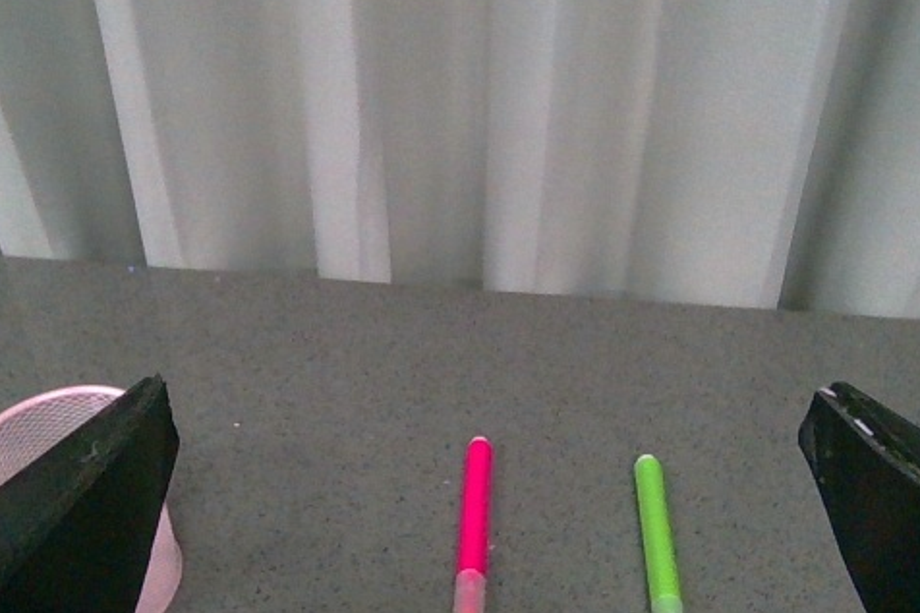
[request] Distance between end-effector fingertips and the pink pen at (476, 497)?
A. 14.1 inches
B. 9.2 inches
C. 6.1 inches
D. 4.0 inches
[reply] A
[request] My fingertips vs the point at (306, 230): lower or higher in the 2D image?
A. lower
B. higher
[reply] A
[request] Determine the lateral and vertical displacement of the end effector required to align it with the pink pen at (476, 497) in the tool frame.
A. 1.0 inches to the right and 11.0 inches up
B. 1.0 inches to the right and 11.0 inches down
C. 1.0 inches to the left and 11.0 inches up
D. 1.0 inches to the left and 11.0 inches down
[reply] B
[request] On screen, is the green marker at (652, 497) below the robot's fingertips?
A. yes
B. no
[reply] A
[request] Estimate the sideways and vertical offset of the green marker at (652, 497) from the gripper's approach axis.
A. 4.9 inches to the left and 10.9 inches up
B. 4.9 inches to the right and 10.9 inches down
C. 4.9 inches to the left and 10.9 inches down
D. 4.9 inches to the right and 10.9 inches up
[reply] B
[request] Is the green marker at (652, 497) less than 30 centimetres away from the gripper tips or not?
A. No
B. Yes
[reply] A
